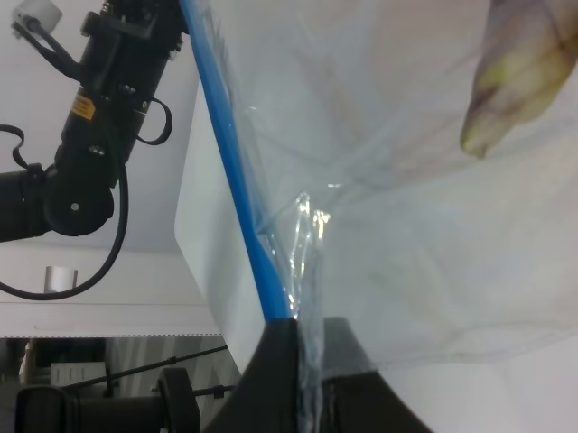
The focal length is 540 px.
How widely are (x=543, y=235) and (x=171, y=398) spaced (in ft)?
1.60

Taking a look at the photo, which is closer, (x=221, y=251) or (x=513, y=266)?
(x=513, y=266)

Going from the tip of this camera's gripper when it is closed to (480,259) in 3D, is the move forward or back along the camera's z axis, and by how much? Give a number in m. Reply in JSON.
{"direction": "forward", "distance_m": 0.157}

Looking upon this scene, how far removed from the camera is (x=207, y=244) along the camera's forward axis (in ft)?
2.46

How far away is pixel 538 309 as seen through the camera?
24.8 centimetres

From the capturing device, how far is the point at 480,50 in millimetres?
283

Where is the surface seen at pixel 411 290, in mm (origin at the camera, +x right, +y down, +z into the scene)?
(71, 40, 310)

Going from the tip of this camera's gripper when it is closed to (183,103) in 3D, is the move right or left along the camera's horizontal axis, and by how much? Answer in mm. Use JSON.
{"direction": "left", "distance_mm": 161}

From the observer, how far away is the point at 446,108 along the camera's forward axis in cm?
30.1

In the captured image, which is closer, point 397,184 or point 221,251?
point 397,184

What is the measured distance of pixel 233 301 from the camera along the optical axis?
63.9cm

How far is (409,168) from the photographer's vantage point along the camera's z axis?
0.32 metres

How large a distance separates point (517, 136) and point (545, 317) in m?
0.09

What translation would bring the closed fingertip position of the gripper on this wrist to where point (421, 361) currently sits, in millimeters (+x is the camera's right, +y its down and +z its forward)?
(73, 51, 195)

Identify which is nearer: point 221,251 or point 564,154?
point 564,154

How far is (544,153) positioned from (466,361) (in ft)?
0.37

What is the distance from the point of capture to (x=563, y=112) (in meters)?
0.25

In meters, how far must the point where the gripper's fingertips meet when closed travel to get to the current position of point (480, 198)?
0.19

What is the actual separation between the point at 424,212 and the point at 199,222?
0.53 metres

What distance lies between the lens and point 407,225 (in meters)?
0.31

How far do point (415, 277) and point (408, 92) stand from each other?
0.11 meters

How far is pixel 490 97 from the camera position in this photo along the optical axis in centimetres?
27.6

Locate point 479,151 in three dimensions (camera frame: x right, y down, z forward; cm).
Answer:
(9.9, -3.6, 28.2)

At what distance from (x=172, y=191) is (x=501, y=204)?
2.423 ft

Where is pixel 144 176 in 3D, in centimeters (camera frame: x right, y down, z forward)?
(-23.4, -7.2, 89.4)
